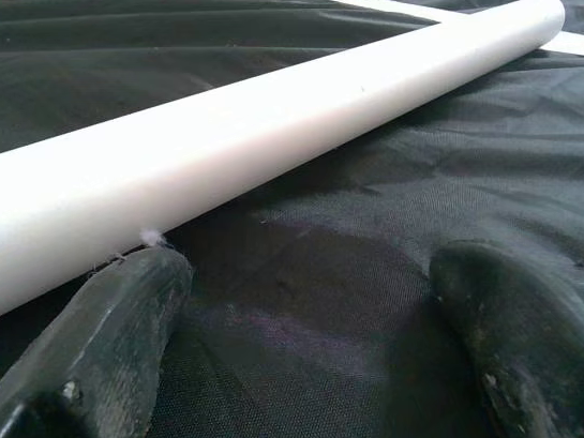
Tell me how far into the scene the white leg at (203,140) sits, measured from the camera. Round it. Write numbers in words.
Eleven centimetres.
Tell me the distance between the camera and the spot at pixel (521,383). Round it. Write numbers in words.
Seven centimetres.
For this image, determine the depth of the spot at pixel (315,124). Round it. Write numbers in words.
Thirteen centimetres.
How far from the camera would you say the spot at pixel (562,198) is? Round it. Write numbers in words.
Fourteen centimetres.
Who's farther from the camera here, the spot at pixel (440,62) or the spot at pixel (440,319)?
The spot at pixel (440,62).
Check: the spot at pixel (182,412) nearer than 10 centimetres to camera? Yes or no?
Yes.
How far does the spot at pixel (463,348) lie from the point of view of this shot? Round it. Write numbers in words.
Ten centimetres.
